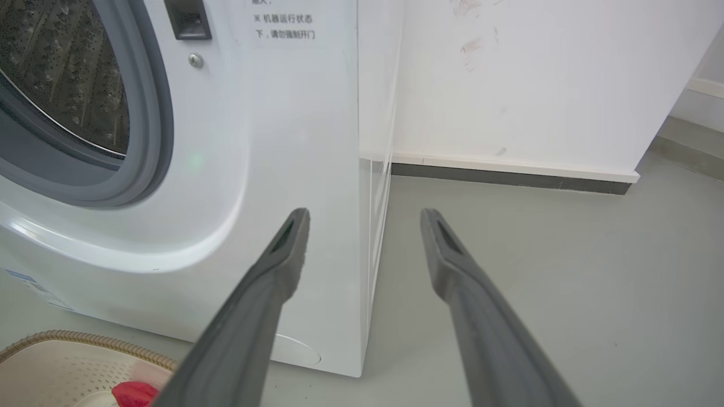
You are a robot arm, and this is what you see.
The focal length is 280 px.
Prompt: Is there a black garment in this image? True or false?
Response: false

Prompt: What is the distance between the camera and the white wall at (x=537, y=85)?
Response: approximately 65.3 cm

